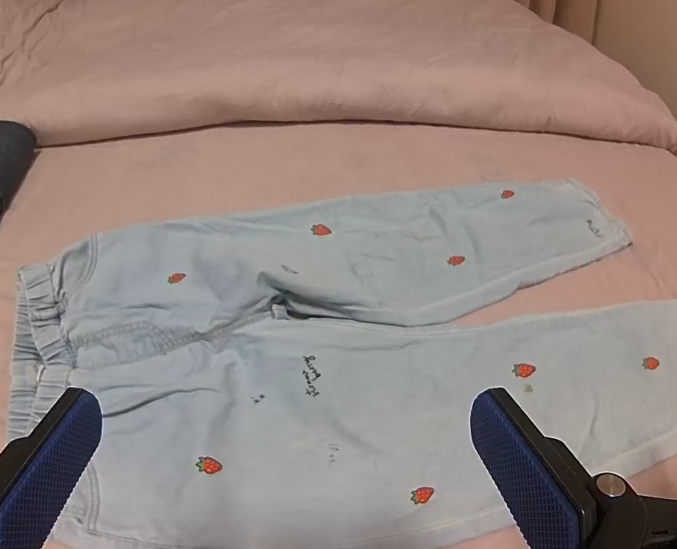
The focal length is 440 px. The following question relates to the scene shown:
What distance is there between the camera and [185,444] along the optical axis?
275 millimetres

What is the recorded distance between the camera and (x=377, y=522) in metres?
0.245

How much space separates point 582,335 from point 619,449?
0.114 metres

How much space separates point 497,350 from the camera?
1.114 ft

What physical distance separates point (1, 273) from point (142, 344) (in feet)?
0.741

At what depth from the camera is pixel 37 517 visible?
0.208 ft

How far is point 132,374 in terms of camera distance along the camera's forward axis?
0.986ft

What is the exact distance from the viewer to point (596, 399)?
0.304 m

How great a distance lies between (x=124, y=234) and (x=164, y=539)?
0.271 m

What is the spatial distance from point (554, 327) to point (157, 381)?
0.331 meters

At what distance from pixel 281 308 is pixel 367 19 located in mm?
684

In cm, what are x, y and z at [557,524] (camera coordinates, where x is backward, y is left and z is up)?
(-6.6, -4.2, -4.7)

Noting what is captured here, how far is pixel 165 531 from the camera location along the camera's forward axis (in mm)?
232

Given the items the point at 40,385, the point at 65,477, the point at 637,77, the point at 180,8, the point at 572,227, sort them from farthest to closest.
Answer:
the point at 637,77 → the point at 180,8 → the point at 572,227 → the point at 40,385 → the point at 65,477

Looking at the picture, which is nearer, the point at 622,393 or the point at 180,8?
the point at 622,393

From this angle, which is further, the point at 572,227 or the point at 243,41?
the point at 243,41

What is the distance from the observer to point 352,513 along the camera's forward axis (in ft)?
0.815

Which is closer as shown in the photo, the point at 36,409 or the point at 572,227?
the point at 36,409

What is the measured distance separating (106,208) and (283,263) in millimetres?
238

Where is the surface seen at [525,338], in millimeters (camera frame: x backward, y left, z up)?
(-349, -159, -55)

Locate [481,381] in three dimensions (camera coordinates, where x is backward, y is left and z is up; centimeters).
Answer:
(-31.9, -11.0, -8.2)

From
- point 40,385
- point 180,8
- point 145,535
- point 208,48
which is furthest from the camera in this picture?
point 180,8

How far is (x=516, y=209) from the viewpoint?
475 millimetres
